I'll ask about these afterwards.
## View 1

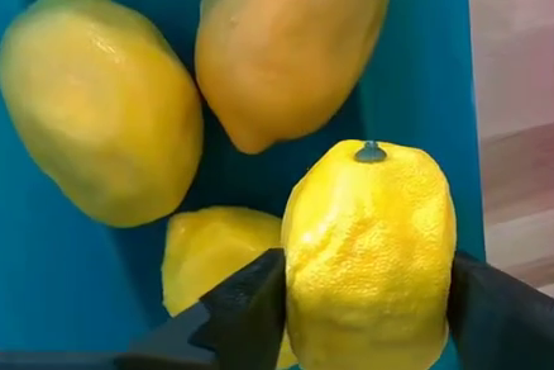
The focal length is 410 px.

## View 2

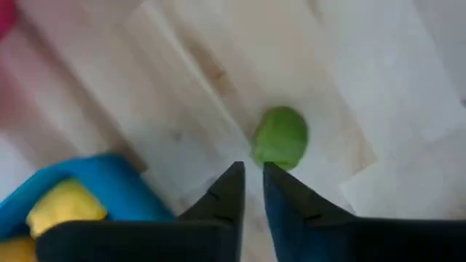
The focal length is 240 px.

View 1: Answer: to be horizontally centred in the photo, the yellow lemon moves left.
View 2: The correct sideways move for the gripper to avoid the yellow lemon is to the right.
